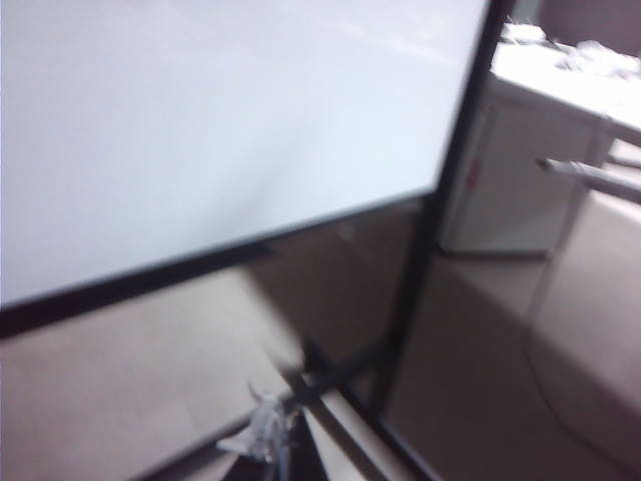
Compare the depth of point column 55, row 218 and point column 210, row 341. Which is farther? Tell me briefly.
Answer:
point column 210, row 341
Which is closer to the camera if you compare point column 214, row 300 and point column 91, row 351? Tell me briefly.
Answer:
Point column 91, row 351, it seems.
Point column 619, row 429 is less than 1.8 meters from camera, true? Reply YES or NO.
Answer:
YES
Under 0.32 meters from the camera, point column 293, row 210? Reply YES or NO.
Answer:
NO
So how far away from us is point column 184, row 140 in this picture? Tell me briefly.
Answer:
Around 0.41 meters.
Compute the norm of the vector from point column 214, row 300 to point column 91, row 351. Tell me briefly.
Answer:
~0.37 meters
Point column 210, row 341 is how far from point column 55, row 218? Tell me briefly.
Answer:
About 1.01 meters, straight-line.
